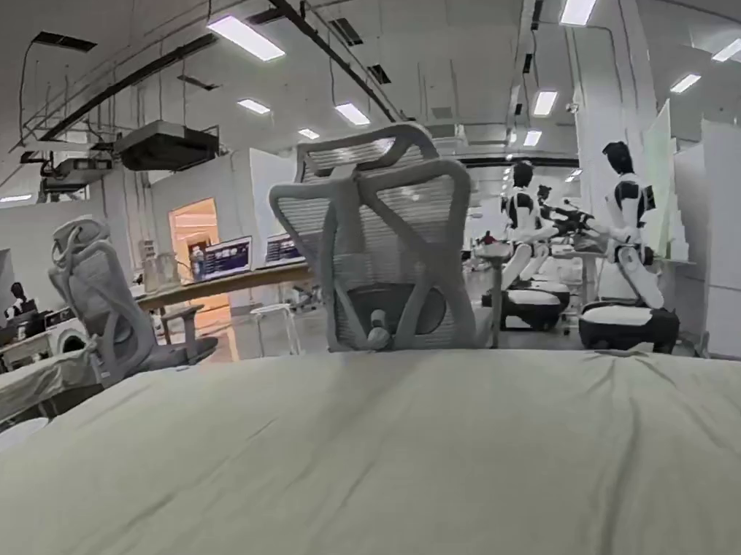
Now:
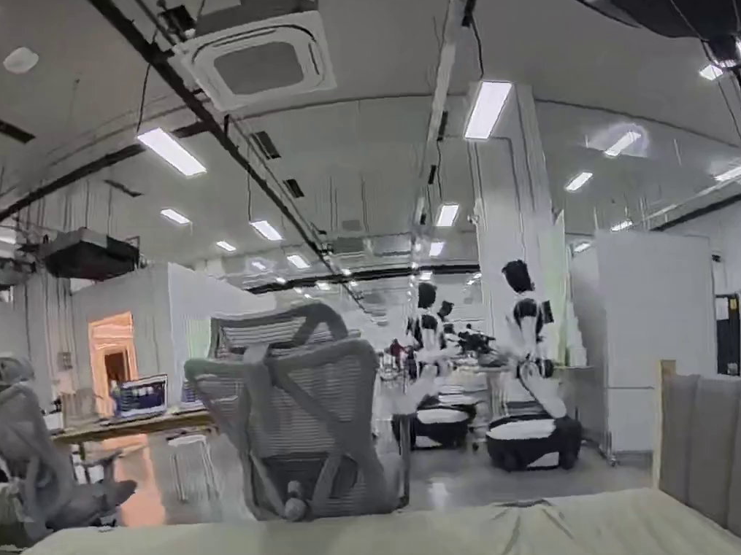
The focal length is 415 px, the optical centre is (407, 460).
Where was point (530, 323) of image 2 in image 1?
[631, 206]
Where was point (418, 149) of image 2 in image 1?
[511, 36]
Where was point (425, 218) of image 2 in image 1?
[520, 107]
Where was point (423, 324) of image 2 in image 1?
[518, 203]
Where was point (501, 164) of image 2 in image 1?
[601, 54]
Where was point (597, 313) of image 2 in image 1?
[701, 209]
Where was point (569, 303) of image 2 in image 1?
[672, 195]
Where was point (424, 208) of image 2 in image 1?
[519, 97]
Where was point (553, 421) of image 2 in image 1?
[649, 310]
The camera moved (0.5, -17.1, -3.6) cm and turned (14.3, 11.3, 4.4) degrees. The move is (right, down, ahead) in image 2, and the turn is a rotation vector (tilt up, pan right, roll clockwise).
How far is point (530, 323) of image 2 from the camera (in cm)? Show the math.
In image 1: (631, 206)
Lens distortion: too large to triangulate
Estimated depth ≈ 272.4 cm
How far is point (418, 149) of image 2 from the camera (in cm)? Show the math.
In image 1: (511, 36)
Lens distortion: too large to triangulate
Estimated depth ≈ 566.9 cm
